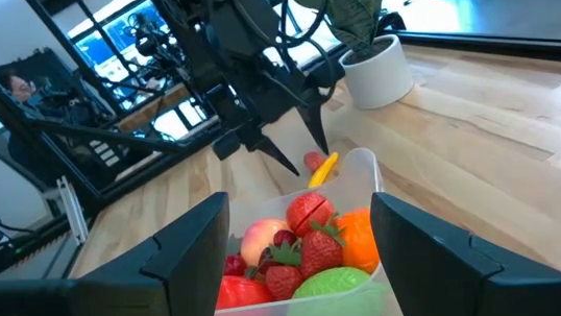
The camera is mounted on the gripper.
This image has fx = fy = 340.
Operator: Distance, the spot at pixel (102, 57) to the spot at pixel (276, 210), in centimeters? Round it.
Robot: 376 cm.
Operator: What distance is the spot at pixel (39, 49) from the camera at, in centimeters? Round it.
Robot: 339 cm.
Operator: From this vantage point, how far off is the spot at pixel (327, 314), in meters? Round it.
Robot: 0.22 m.
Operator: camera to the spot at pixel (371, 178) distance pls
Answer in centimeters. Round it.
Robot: 28 cm.
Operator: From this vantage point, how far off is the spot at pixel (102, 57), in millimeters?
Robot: 3454 mm.
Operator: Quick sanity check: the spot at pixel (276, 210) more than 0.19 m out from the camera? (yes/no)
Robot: Yes.
